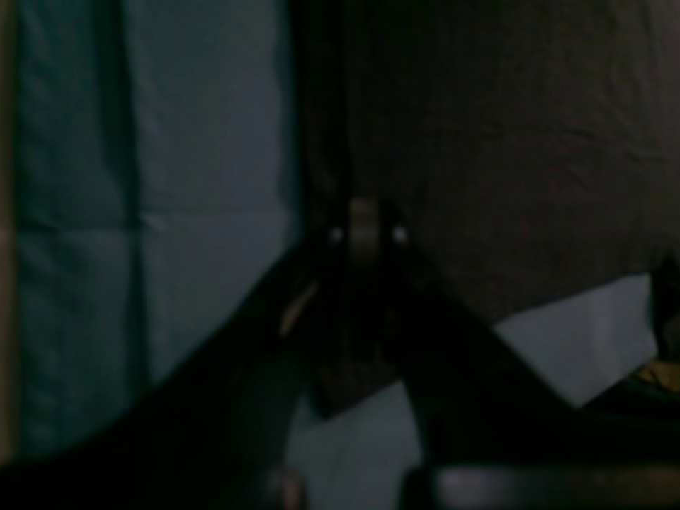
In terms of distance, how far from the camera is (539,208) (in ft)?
0.914

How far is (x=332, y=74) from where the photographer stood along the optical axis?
179 millimetres

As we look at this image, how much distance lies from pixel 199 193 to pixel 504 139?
201 mm

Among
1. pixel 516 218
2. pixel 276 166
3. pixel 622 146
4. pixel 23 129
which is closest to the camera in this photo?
pixel 23 129

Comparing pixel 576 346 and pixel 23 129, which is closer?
pixel 23 129

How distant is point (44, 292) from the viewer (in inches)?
4.87

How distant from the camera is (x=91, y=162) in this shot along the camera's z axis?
0.130m

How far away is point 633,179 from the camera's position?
380 mm

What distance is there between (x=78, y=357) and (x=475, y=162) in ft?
0.722

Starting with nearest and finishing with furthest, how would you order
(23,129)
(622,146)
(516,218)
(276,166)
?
(23,129) → (276,166) → (516,218) → (622,146)

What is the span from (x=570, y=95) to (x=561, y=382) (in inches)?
9.27

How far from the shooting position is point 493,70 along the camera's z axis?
24.5 centimetres

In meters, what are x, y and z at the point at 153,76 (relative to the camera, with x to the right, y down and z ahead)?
(-0.065, -0.062, 0.139)

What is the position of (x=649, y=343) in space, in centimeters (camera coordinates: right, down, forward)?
(35.2, 10.0, 41.3)

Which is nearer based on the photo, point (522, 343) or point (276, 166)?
point (276, 166)

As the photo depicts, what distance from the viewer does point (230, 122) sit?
0.502 feet

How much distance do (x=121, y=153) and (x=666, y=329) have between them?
570mm

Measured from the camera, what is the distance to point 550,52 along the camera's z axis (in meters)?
0.282

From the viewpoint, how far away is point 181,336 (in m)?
0.146

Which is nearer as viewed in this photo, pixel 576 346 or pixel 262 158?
pixel 262 158

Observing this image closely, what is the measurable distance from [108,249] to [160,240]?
0.016m

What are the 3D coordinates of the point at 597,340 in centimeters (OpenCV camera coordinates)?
(24.1, 8.0, 34.4)

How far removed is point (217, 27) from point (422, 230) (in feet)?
0.436
